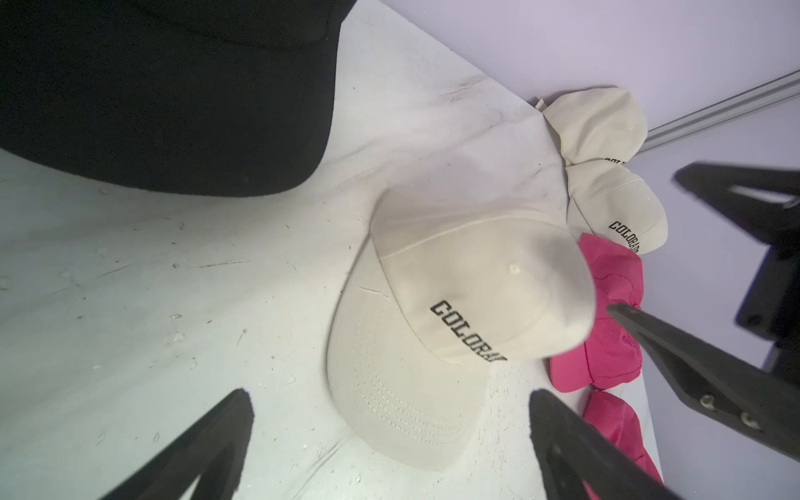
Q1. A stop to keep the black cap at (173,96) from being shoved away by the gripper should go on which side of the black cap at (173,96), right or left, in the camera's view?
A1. Left.

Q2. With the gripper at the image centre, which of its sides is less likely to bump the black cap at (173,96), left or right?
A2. Right.

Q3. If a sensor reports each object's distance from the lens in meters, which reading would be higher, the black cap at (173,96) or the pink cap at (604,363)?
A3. The pink cap.

